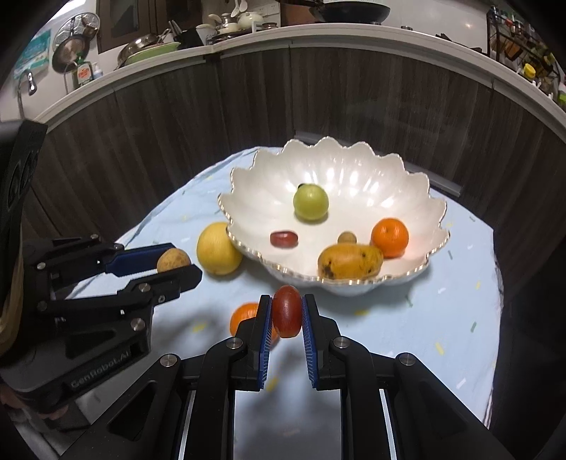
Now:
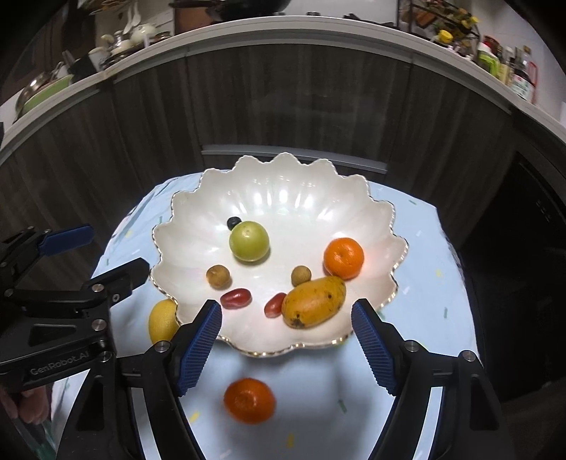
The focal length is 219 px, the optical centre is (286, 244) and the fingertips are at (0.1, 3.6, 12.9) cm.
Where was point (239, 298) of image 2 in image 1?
[286, 239]
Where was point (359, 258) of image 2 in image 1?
[403, 238]
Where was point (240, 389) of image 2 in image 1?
[246, 309]
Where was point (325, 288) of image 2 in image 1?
[362, 247]
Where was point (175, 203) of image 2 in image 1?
[258, 157]
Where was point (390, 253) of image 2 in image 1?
[431, 241]
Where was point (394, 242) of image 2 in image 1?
[438, 233]
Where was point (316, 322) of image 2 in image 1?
[345, 276]
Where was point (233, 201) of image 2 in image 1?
[308, 170]
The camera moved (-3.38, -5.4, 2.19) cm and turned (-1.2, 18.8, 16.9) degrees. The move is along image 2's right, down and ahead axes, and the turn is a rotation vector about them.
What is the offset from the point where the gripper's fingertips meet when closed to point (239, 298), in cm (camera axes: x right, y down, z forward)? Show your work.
Match in image 1: (286, 239)
Lens distortion: small
With the camera's turn undone = (286, 239) rotated by (1.2, -18.8, -16.9) degrees = (210, 245)
Disparity in y = 245 - 298 = -53 px
Pixels from centre = 245 - 244 = 1 px
Depth = (focal length * move down - pixels from centre * move ahead) / disparity = (219 * (-5.4) - 1 * 2.19) / (-53) = (-1182.6 - 2.19) / (-53) = -1184.79 / (-53) = 22.4 cm
Right of the camera ~ -5.0 cm
Down from the camera ~ 5.8 cm
From the fingertips = (right, down, depth) - fingertips = (-5.0, 5.8, 22.4) - (0.1, 3.6, 12.9) = (-5.1, 2.2, 9.5) cm
Is that point where the fingertips would close? no
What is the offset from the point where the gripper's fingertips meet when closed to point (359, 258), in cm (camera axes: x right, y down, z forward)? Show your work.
Match in image 1: (403, 238)
Lens distortion: too large to triangulate
Depth ~ 22.9 cm
Right of the camera ~ 8.0 cm
Down from the camera ~ 1.5 cm
From the fingertips = (right, down, depth) - fingertips = (8.0, 1.5, 22.9) - (0.1, 3.6, 12.9) = (7.9, -2.1, 10.0) cm
Is that point where the fingertips would close? no
